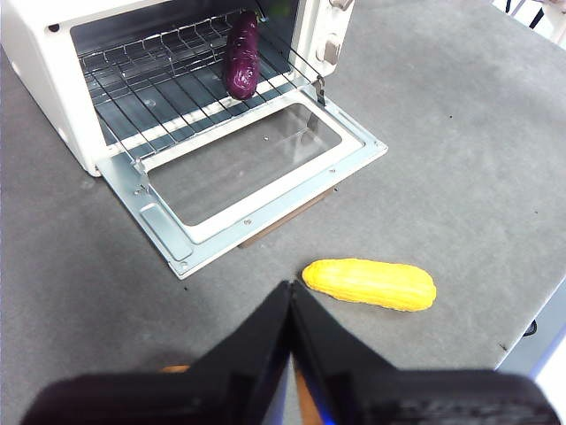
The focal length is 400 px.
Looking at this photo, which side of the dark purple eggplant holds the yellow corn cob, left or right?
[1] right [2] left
1

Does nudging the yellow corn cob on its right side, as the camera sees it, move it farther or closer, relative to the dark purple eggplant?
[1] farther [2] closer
2

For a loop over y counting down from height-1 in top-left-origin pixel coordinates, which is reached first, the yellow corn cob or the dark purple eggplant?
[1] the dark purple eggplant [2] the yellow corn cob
2

